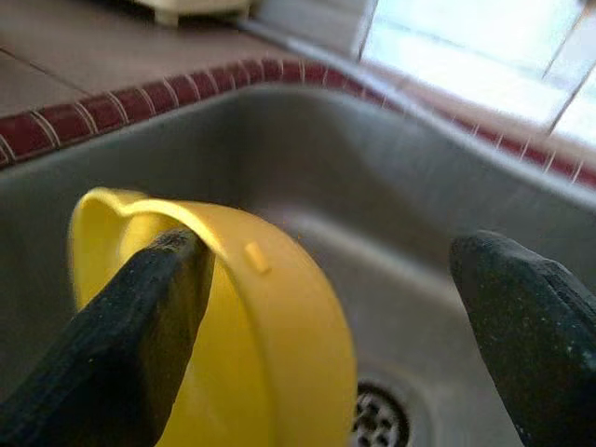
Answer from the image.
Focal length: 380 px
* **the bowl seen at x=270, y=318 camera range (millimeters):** 81
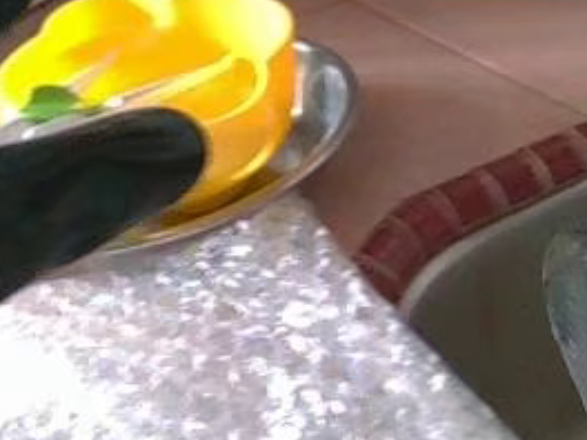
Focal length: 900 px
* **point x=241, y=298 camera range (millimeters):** 234
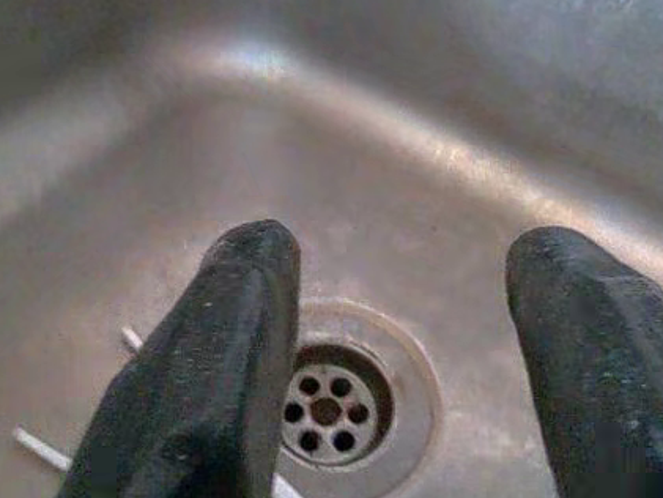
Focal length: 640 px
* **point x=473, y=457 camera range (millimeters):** 256
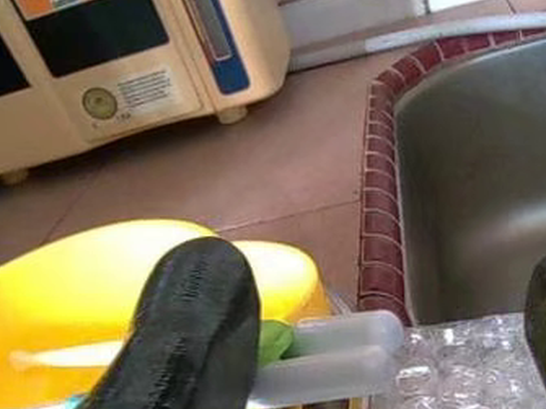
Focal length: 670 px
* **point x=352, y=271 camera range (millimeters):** 252
